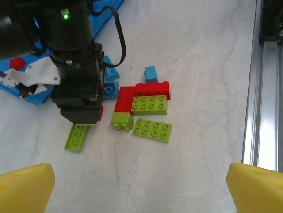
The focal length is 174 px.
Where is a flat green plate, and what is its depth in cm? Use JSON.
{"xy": [152, 130], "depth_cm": 30.0}
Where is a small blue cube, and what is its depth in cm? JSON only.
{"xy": [151, 73], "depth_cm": 33.3}
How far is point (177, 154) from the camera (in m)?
0.279
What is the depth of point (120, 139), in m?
0.317
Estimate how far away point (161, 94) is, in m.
0.317
